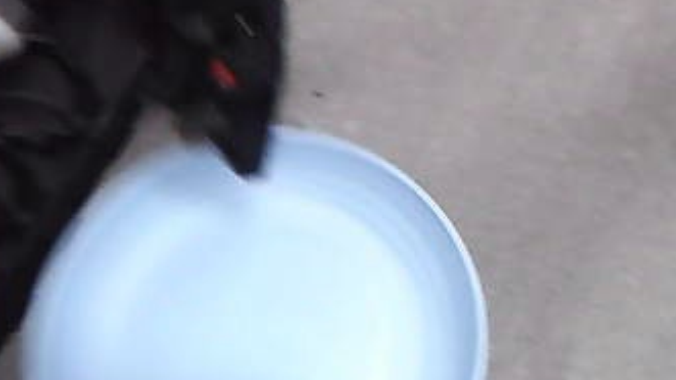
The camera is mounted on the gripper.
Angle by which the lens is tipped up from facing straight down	35 deg
